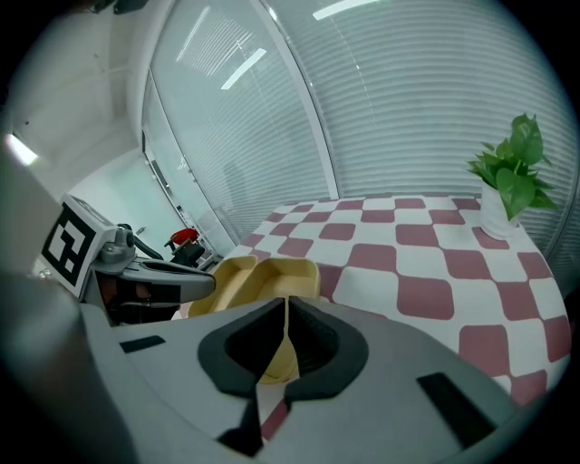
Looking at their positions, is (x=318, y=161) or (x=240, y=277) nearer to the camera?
(x=240, y=277)

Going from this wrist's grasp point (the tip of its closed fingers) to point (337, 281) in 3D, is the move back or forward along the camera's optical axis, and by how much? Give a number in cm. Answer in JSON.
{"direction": "forward", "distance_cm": 10.5}

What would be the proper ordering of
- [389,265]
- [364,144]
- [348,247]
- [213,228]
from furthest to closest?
[213,228] → [364,144] → [348,247] → [389,265]

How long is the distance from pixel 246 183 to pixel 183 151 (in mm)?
734

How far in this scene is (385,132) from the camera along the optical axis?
0.296 m

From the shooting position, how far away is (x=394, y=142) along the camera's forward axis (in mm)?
298

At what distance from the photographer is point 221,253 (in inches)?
71.71

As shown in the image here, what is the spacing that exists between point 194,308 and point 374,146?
1.981ft

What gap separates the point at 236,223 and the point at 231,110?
77.4 cm

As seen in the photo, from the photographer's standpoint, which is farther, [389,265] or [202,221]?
[202,221]

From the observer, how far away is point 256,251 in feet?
1.229

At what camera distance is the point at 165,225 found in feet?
6.483

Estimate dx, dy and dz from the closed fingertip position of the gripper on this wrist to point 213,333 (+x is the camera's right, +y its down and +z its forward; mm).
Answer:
(-30, -1, -54)

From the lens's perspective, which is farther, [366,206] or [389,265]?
[366,206]

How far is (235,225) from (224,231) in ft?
0.926

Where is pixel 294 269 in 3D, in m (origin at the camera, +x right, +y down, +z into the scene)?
(0.008, 0.066, 0.213)

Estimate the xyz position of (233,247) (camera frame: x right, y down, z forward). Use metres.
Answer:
(-0.608, 0.212, 1.421)

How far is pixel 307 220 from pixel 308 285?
25.3 centimetres

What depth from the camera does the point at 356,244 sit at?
0.264 meters

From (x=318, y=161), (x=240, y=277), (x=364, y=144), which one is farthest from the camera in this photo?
(x=318, y=161)

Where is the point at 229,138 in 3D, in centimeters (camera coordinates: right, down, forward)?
(-29.7, -45.1, 58.1)

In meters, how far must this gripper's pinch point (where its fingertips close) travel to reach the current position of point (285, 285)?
0.112

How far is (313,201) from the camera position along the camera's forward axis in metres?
0.534

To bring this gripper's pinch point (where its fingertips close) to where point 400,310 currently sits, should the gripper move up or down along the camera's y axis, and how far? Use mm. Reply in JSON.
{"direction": "down", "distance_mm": 53}

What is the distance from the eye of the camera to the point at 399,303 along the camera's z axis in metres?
0.141

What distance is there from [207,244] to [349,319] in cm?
221.1

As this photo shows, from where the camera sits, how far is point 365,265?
0.706 ft
